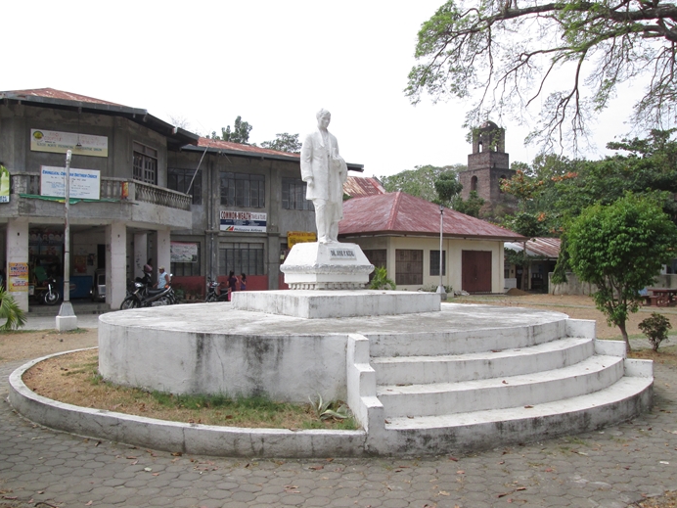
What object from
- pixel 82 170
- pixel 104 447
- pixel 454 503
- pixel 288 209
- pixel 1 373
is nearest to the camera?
pixel 454 503

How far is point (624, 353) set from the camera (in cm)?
682

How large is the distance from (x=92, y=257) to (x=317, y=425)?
19.3 meters

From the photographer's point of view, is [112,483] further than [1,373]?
No

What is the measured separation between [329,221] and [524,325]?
12.1 feet

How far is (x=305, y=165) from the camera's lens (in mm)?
8797

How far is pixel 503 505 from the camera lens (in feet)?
11.7

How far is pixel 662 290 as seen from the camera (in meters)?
21.4

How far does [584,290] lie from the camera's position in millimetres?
27605

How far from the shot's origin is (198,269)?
21613mm

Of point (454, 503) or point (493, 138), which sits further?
point (493, 138)

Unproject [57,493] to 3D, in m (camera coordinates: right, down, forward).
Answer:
(-1.86, 1.59, 3.71)

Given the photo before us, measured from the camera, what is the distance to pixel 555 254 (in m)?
31.2

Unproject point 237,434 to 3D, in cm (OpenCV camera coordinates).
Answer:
(-77, 138, 432)

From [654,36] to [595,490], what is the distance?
28.7ft

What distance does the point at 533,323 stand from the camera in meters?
6.58

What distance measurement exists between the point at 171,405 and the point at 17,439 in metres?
1.33

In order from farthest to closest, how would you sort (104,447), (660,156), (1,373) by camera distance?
(660,156)
(1,373)
(104,447)

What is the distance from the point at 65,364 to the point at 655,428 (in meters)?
6.96

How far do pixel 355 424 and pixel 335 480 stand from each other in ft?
2.25

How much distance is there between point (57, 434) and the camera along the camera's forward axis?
4.99 meters

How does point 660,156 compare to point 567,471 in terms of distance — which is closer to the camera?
point 567,471

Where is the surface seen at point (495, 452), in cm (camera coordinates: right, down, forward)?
(123, 156, 448)
